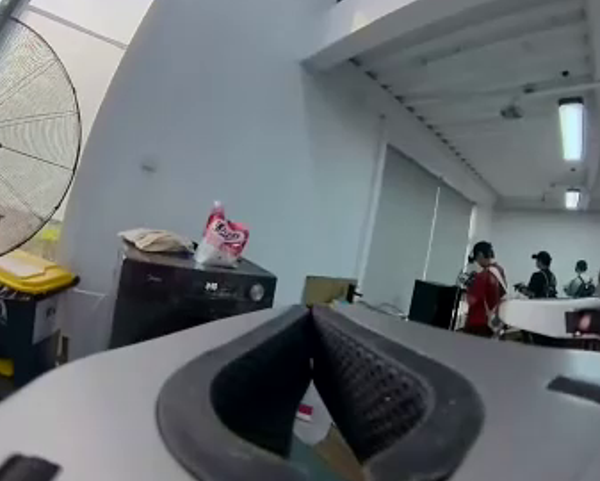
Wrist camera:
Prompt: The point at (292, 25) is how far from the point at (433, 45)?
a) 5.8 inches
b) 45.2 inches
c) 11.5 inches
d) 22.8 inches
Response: b) 45.2 inches

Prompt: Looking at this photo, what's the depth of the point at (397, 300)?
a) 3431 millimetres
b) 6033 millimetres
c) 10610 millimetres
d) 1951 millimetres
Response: a) 3431 millimetres

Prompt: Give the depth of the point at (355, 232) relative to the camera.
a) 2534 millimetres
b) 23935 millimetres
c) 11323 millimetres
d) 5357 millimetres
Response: a) 2534 millimetres

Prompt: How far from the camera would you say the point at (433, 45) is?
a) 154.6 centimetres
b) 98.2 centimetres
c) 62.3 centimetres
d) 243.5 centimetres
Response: a) 154.6 centimetres

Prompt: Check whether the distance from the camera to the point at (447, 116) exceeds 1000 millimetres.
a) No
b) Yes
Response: b) Yes

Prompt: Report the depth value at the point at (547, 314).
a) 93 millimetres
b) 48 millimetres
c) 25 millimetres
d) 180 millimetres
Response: d) 180 millimetres

